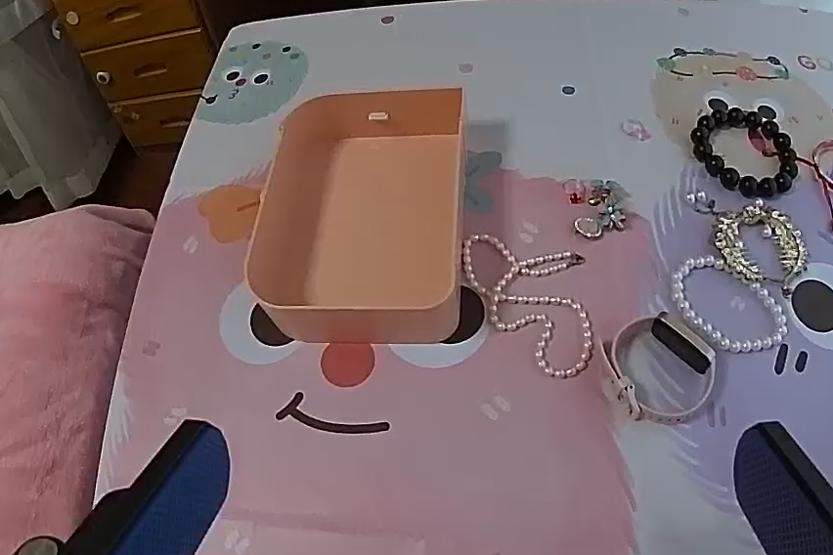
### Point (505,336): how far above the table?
0.0 inches

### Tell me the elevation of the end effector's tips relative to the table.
7.9 inches

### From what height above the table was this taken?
12.9 inches

